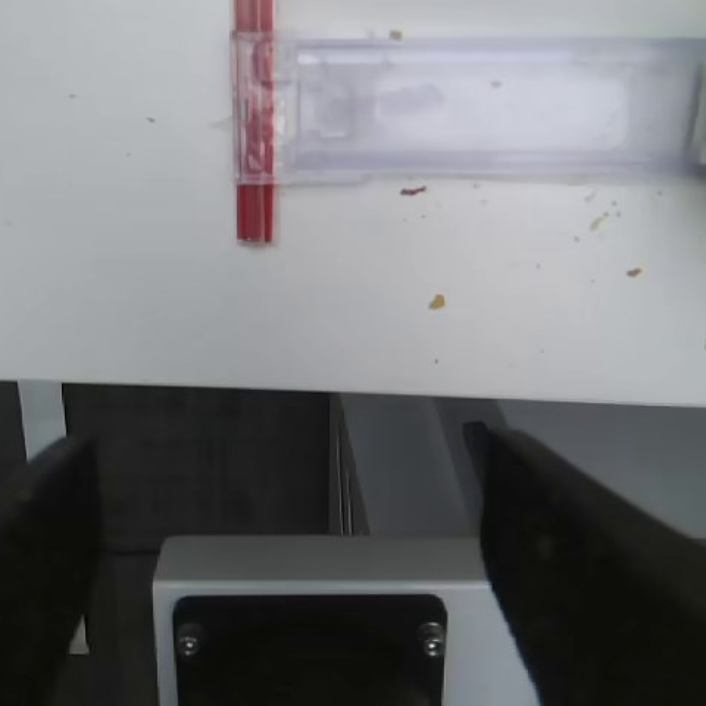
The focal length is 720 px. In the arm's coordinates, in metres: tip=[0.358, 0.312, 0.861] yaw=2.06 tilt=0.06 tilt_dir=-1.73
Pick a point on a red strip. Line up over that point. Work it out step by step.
Red strip: at (264, 221)
Going straight down, the gripper lands at: (303, 301)
Gap right in the picture ~ -0.012 m
Gap up in the picture ~ 0.024 m
Picture right, in the arm's axes = (cos(yaw), sin(yaw)) = (cos(2.06), sin(2.06)) = (-0.470, 0.883)
Picture up, in the arm's axes = (-sin(yaw), cos(yaw)) = (-0.883, -0.470)
Move = gap right * picture right + gap up * picture up = -0.012 * (-0.470, 0.883) + 0.024 * (-0.883, -0.470) = (-0.016, -0.022) m
Goal = tip + move = (0.358, 0.312) + (-0.016, -0.022) = (0.342, 0.290) m
Length of the move = sqrt((-0.016)**2 + (-0.022)**2) = 0.027 m
Lined up already (within 0.02 m)? 0.027 >= 0.02, so no
